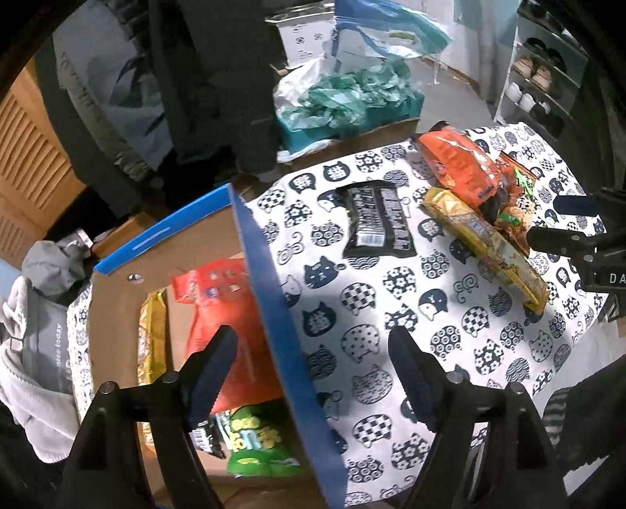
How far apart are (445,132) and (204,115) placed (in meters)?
0.48

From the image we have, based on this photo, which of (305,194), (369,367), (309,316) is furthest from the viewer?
(305,194)

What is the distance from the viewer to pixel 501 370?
186 millimetres

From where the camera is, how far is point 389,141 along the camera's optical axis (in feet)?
1.62

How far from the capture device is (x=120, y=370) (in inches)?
7.88

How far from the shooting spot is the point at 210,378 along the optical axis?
0.257 feet

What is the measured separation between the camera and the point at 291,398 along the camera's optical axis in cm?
13.0

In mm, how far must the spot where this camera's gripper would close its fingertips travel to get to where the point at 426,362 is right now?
69

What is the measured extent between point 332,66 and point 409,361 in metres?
0.63

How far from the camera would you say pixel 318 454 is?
125mm

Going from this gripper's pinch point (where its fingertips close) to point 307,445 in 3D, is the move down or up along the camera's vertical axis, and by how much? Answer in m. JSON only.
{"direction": "down", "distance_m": 0.075}

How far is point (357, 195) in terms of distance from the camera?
268 millimetres

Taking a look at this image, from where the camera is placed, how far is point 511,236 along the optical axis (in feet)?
0.78

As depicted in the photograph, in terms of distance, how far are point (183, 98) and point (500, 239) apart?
0.61 m

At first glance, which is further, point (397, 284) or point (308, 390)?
point (397, 284)

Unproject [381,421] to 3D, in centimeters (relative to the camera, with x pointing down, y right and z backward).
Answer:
(15.4, 6.9, -19.2)

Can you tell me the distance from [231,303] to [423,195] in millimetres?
285

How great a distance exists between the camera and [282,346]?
0.548 feet

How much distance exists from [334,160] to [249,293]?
0.765ft

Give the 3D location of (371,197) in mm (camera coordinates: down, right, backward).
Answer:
(-80, 72, -274)

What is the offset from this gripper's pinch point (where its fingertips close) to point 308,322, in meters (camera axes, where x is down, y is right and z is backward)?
(0.027, -0.003, -0.120)

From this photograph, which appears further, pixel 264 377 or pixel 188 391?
pixel 264 377

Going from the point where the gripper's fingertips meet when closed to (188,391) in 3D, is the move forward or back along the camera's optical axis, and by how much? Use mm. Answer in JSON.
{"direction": "back", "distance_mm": 67}

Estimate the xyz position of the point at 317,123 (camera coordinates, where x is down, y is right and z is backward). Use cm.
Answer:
(-25.0, 1.1, -37.6)

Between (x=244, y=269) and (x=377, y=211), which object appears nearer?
(x=244, y=269)

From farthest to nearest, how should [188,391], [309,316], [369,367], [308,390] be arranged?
[309,316]
[369,367]
[308,390]
[188,391]

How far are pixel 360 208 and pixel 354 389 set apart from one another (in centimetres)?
19.2
